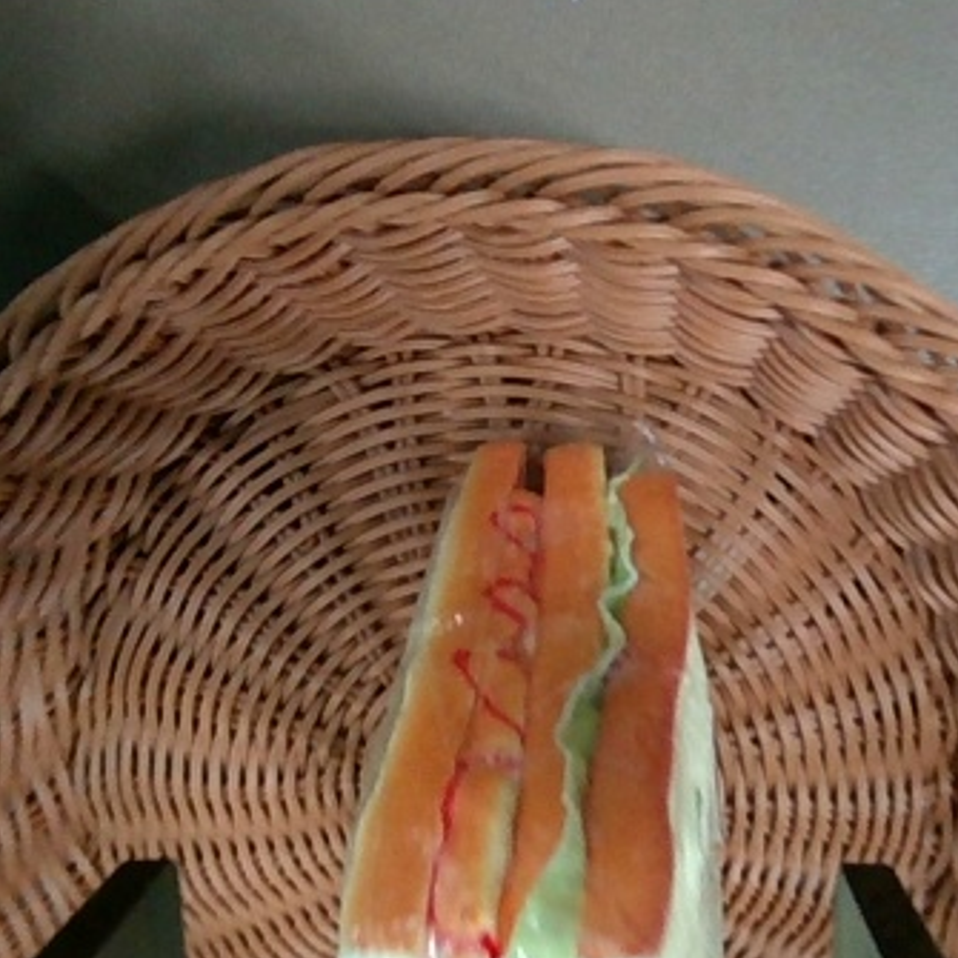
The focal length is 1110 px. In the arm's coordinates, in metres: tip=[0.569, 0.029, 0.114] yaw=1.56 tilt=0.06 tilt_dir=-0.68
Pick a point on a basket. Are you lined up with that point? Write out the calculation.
Basket: at (130, 570)
Where the gripper would land: (517, 881)
Gap right in the image ≈ -0.104 m
Gap up in the image ≈ 0.020 m
Image right, in the arm's axes = (cos(yaw), sin(yaw)) = (cos(1.56), sin(1.56)) = (0.011, 1.000)
Image up, in the arm's axes = (-sin(yaw), cos(yaw)) = (-1.000, 0.011)
Move = gap right · image right + gap up · image up = -0.104 · (0.011, 1.000) + 0.020 · (-1.000, 0.011) = (-0.021, -0.104) m
Goal = tip + move = (0.569, 0.029) + (-0.021, -0.104) = (0.548, -0.075) m
Distance to move = √((-0.021)² + (-0.104)²) = 0.106 m
Lined up (within 0.02 m)? 0.106 ≥ 0.02, so no
